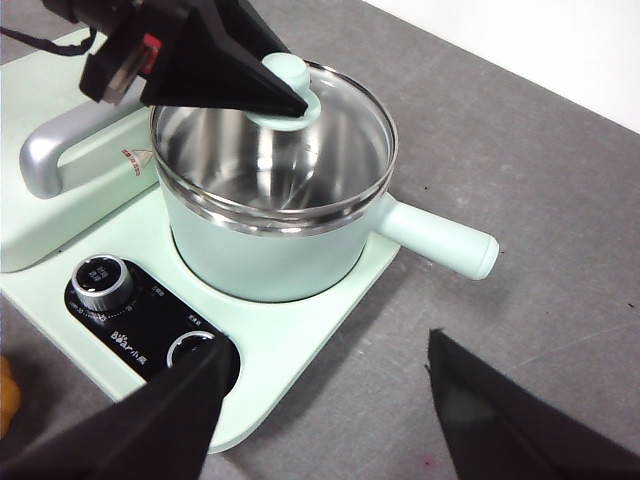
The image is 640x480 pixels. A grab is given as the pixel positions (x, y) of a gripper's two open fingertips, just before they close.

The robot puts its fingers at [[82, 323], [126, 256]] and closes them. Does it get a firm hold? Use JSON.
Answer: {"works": false, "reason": "blocked"}

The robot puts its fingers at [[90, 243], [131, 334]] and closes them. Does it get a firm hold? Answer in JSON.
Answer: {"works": true}

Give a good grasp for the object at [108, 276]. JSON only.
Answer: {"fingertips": [[61, 306], [146, 270]]}

